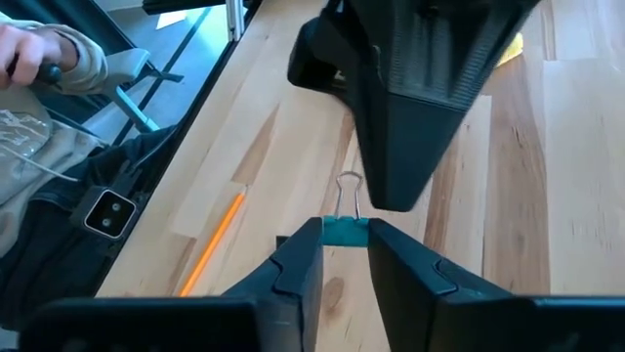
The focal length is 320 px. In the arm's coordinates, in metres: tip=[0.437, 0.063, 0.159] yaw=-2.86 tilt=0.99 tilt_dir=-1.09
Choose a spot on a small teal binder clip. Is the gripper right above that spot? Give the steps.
Small teal binder clip: at (344, 232)
Where the gripper would land: (349, 230)
Gap right in the image ≈ -0.002 m
Gap up in the image ≈ -0.002 m
Image right, in the arm's axes = (cos(yaw), sin(yaw)) = (cos(-2.86), sin(-2.86)) = (-0.961, -0.278)
Image up, in the arm's axes = (-sin(yaw), cos(yaw)) = (0.278, -0.961)
Move = gap right × image right + gap up × image up = -0.002 × (-0.961, -0.278) + (-0.002) × (0.278, -0.961) = (0.001, 0.002) m
Target = tip + move = (0.437, 0.063) + (0.001, 0.002) = (0.438, 0.065) m
Distance to move = √(0.001² + 0.002²) = 0.002 m
Lined up (within 0.02 m)? 0.002 < 0.02, so yes
